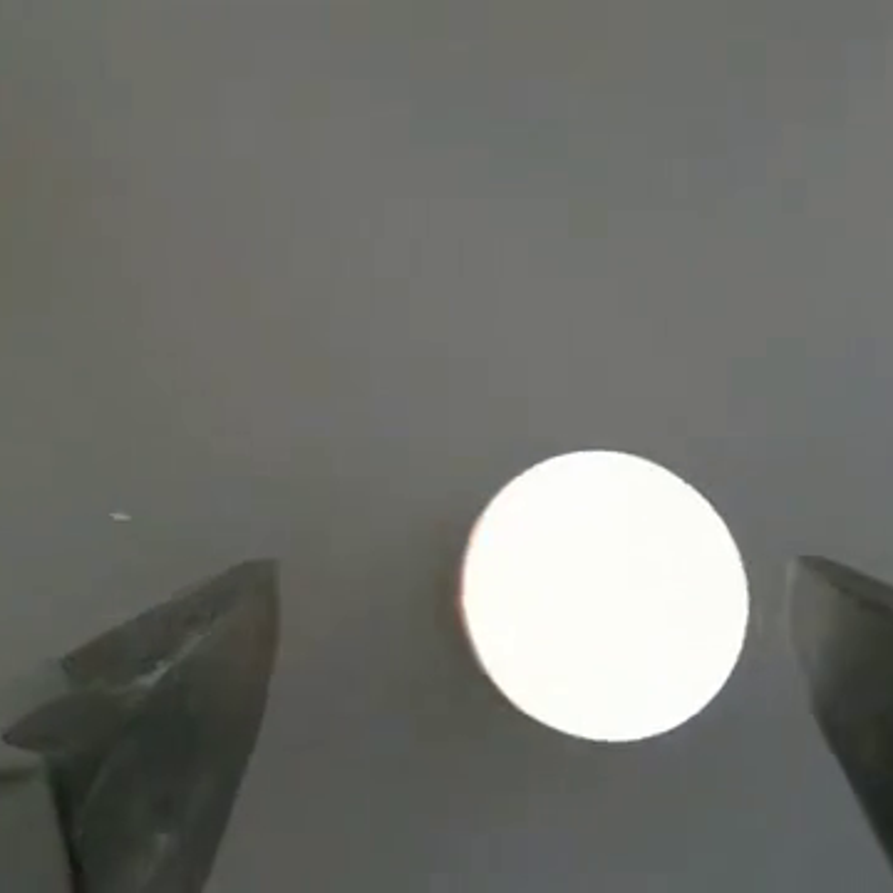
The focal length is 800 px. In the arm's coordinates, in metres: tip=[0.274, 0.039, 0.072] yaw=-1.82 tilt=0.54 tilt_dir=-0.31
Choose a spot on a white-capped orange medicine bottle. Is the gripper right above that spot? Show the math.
White-capped orange medicine bottle: pixel (601, 596)
Where the gripper would land: (511, 586)
Gap right in the picture: about 0.015 m
Gap up in the picture: about -0.002 m
Picture right, in the arm's axes = (cos(yaw), sin(yaw)) = (cos(-1.82), sin(-1.82)) = (-0.247, -0.969)
Picture up, in the arm's axes = (-sin(yaw), cos(yaw)) = (0.969, -0.247)
Move = gap right * picture right + gap up * picture up = 0.015 * (-0.247, -0.969) + (-0.002) * (0.969, -0.247) = (-0.006, -0.014) m
New position = tip + move = (0.274, 0.039) + (-0.006, -0.014) = (0.268, 0.025) m
Distance to move = sqrt((-0.006)^2 + (-0.014)^2) = 0.015 m
Lined up (within 0.02 m)? 0.015 < 0.02, so yes
